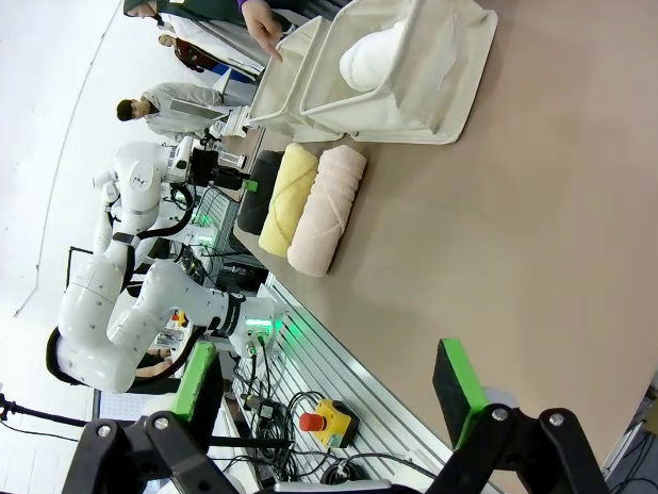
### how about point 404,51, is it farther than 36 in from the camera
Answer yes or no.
No.

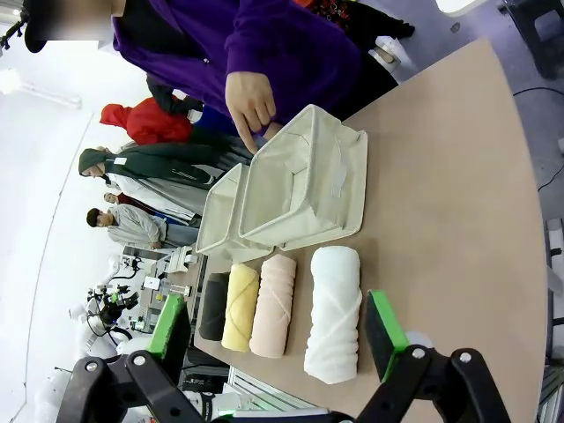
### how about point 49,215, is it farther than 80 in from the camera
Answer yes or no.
Yes.

